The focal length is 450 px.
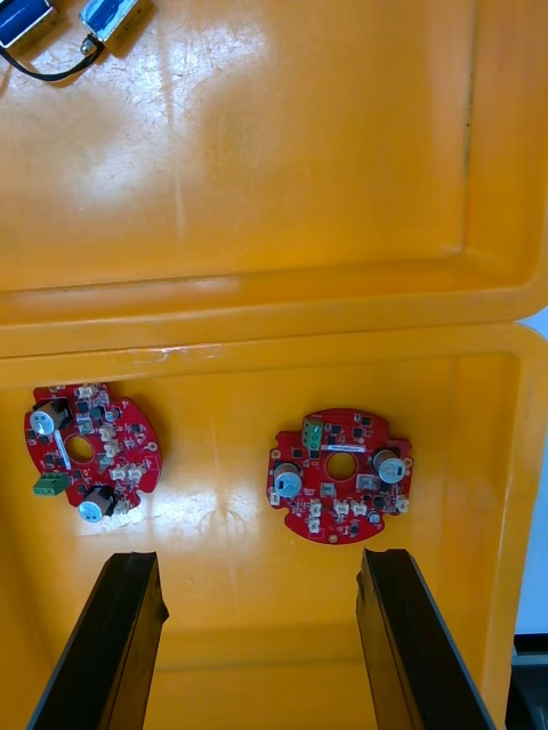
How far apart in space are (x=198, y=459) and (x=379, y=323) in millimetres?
156

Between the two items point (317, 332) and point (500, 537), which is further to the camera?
point (500, 537)

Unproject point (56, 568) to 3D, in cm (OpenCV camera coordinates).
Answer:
(-15.0, 15.6, 32.2)

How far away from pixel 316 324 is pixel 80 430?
168mm

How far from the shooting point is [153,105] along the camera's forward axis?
225mm

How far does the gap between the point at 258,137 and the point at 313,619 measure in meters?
0.33

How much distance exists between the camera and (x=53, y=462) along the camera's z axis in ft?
0.94

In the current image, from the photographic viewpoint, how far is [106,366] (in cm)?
20.1

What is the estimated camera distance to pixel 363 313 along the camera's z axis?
0.19m

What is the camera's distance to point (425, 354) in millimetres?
199

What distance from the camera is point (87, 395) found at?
263 mm

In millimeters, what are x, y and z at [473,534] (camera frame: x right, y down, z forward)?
(123, 106, 261)

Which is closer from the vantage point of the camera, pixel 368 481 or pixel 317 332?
pixel 317 332

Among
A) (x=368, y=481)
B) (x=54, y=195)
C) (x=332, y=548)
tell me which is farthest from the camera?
(x=332, y=548)

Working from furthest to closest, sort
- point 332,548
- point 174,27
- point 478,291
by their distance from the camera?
point 332,548 > point 174,27 > point 478,291

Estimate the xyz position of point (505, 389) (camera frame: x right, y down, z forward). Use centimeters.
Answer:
(11.6, 1.7, 21.4)

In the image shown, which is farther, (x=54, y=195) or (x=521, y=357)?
(x=54, y=195)

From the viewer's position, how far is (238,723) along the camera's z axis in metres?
0.33

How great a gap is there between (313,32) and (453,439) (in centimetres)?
23.8

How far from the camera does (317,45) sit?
0.707ft

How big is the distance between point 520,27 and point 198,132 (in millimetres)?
149

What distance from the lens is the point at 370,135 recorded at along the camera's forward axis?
22.8 centimetres

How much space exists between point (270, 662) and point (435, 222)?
13.50 inches
